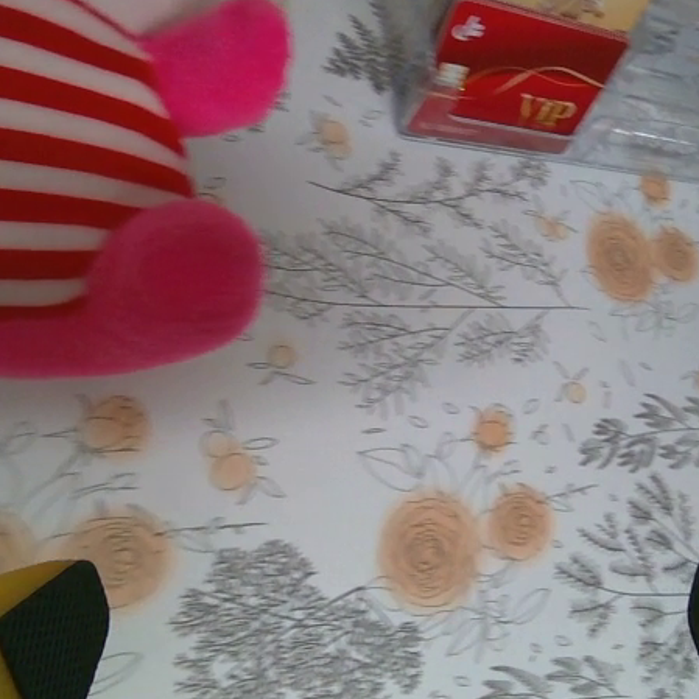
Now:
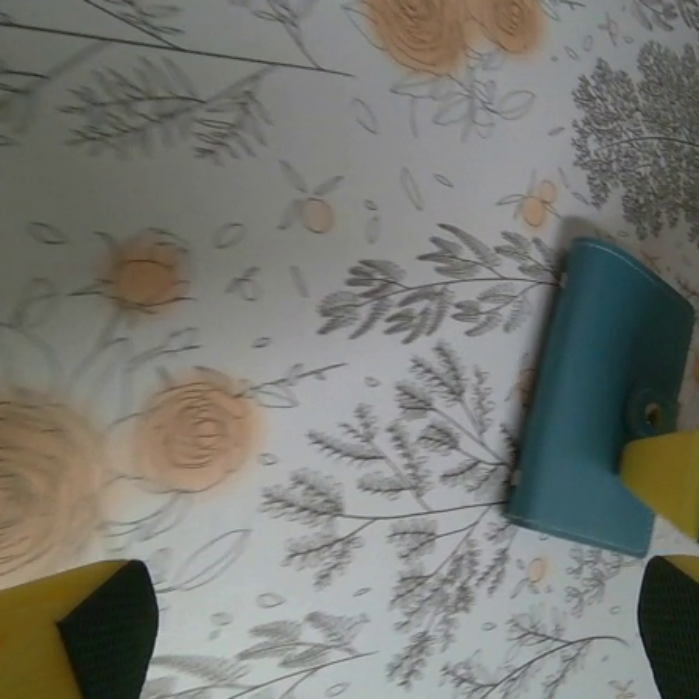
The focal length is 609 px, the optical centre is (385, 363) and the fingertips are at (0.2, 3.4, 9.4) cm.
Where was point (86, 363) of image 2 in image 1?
[467, 478]
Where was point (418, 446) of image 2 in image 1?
[645, 544]
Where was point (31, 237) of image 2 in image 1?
[443, 410]
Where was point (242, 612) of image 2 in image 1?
[546, 646]
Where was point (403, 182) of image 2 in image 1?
[622, 369]
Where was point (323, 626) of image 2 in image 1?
[594, 667]
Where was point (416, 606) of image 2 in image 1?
[655, 666]
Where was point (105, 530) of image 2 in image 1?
[476, 578]
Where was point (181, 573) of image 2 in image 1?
[514, 612]
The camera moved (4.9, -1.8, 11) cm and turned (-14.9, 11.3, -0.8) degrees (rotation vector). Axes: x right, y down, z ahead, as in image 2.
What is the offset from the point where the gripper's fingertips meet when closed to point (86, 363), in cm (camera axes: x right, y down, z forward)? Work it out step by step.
Same point in image 1: (467, 478)
Lens distortion: small
Corrected for the turn = (467, 478) rotated by (14.9, -11.3, 0.8) degrees = (345, 318)
Parallax in x = 345 - 86 = 259 px
Pixels from centre = 345 - 385 = -40 px
Depth = (focal length * move right - pixels from centre * move ahead) / parallax = (609 * 4.9 - (-40) * 11) / 259 = (2984.1 - (-440)) / 259 = 3424.1 / 259 = 13.2 cm
Right of the camera = (x - centre x) * depth / focal length = (86 - 385) * 13.2 / 609 = -6.5 cm
Down from the camera = (y - centre y) * depth / focal length = (363 - 363) * 13.2 / 609 = 0.0 cm
From the fingertips = (right, down, depth) - fingertips = (-6.5, 0.0, 13.2) - (0.2, 3.4, 9.4) = (-6.7, -3.4, 3.8) cm
Between the fingers? no
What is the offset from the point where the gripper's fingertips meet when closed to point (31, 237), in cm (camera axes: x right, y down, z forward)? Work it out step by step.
Same point in image 1: (443, 410)
Lens distortion: small
Corrected for the turn = (443, 410) rotated by (14.9, -11.3, 0.8) degrees = (322, 250)
Parallax in x = 322 - 31 = 291 px
Pixels from centre = 322 - 385 = -63 px
Depth = (focal length * move right - pixels from centre * move ahead) / parallax = (609 * 4.9 - (-63) * 11) / 291 = (2984.1 - (-693)) / 291 = 3677.1 / 291 = 12.6 cm
Right of the camera = (x - centre x) * depth / focal length = (31 - 385) * 12.6 / 609 = -7.3 cm
Down from the camera = (y - centre y) * depth / focal length = (237 - 363) * 12.6 / 609 = -2.6 cm
From the fingertips = (right, down, depth) - fingertips = (-7.3, -2.6, 12.6) - (0.2, 3.4, 9.4) = (-7.5, -6.0, 3.2) cm
Between the fingers? no
